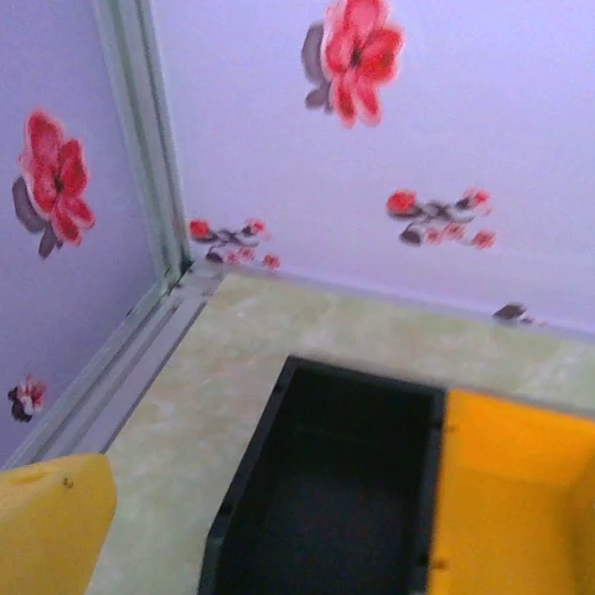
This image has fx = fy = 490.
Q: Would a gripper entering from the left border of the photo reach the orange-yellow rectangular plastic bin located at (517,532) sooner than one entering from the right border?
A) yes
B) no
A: B
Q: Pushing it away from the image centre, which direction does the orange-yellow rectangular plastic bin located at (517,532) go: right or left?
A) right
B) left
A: A
